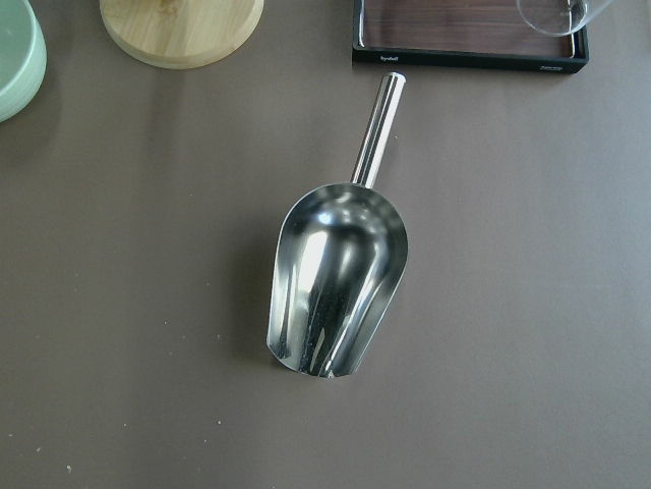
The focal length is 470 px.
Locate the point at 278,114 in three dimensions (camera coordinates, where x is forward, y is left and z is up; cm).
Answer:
(41.5, 4.3, 11.3)

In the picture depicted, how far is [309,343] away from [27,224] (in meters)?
0.25

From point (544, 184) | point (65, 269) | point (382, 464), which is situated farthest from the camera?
point (544, 184)

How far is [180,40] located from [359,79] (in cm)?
16.3

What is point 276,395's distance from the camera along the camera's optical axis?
0.36 metres

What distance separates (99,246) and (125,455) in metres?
0.16

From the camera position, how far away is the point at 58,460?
0.34 metres

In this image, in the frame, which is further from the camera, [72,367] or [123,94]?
[123,94]

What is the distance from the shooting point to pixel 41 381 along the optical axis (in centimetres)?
35.8

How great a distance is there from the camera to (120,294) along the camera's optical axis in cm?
37.5

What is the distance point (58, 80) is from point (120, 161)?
3.89 inches

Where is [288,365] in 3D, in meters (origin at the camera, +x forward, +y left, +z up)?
(0.353, 0.029, -0.092)

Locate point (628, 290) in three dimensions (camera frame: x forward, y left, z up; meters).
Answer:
(0.383, -0.246, -0.039)

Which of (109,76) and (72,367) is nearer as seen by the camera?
(72,367)

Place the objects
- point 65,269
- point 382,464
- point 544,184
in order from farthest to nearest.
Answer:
1. point 544,184
2. point 65,269
3. point 382,464

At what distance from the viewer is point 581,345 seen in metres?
0.37

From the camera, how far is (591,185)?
404 millimetres

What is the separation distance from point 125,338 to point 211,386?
0.08 metres

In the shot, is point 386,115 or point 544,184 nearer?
point 386,115

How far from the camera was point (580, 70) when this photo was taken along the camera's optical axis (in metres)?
0.43

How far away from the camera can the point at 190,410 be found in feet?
1.17

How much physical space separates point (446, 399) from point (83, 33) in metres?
0.45

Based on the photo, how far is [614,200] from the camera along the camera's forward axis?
402mm
